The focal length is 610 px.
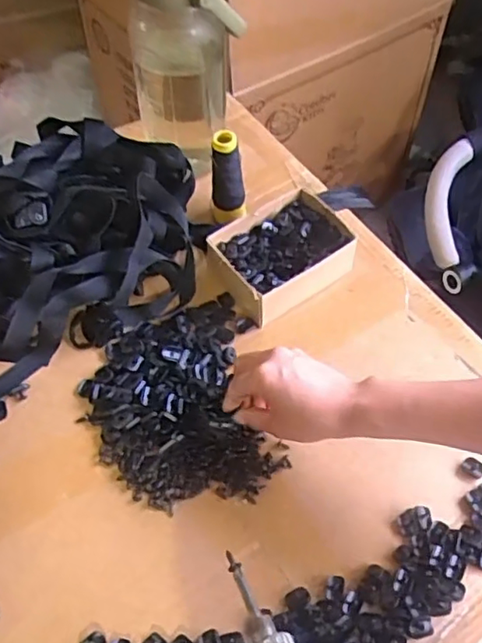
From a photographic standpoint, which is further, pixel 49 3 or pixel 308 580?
pixel 49 3

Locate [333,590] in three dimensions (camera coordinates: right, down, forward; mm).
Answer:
(73, 211, 462)

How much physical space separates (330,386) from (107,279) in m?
0.247

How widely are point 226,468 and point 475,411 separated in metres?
0.221

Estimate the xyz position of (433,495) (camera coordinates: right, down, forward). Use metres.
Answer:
(0.169, 0.153, 0.517)

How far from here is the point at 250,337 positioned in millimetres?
610

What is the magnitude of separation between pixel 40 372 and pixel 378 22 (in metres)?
1.117

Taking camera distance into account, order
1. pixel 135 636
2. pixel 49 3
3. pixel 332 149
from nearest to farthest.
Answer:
pixel 135 636 → pixel 332 149 → pixel 49 3

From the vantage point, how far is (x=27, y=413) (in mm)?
562

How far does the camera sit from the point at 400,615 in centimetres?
44.7

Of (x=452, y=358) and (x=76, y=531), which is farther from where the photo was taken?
(x=452, y=358)

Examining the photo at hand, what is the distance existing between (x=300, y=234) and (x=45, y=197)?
25.4 cm

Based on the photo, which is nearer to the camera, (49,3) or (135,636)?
(135,636)

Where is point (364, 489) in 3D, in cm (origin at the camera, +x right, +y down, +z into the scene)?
(10.9, 14.9, 52.5)

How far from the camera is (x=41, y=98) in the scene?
5.414 ft

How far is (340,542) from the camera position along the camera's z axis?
497 millimetres

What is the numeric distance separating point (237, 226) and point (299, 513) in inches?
11.74

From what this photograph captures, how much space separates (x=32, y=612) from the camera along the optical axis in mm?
459

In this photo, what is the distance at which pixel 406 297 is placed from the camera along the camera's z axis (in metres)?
0.637

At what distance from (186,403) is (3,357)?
0.185 meters

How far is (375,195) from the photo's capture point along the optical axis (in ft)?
5.909

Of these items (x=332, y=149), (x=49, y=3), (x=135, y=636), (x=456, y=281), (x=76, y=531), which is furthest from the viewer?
(x=49, y=3)

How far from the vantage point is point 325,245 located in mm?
637
